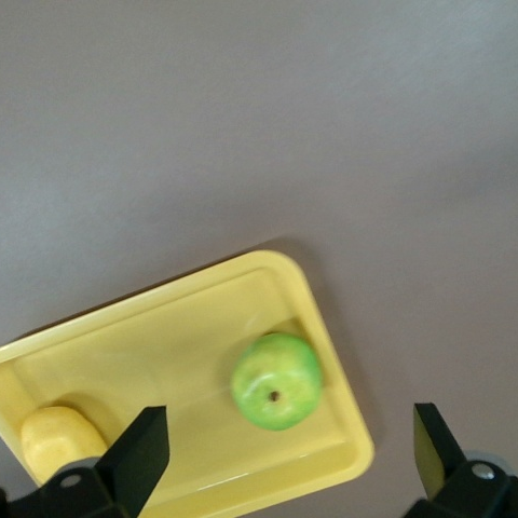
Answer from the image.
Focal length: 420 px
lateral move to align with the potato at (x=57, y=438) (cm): 22.8 to the left
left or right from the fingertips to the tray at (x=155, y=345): left
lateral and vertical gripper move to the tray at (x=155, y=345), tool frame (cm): 14.5 to the left, 5.1 down
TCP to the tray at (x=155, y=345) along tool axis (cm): 23.8
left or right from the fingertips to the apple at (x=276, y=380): left
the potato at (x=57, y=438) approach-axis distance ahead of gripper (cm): 20.7
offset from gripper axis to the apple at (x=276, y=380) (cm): 2.2 to the left, 6.1 down
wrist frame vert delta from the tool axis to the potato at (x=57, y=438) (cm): 12.9 down
